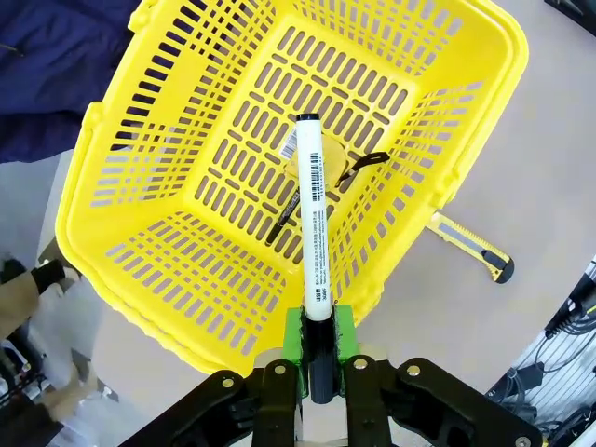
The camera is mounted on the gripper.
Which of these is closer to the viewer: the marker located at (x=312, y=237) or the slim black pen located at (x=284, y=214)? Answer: That's the marker.
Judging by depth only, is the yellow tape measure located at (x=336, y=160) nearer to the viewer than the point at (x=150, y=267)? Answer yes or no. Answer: No
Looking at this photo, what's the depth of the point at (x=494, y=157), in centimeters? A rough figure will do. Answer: Roughly 35 cm from the viewpoint.
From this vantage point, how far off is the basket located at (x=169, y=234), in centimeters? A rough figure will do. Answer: Its depth is about 36 cm.
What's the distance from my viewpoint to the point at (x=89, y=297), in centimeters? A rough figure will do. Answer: I'd say 163 cm.
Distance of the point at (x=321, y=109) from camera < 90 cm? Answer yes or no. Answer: Yes
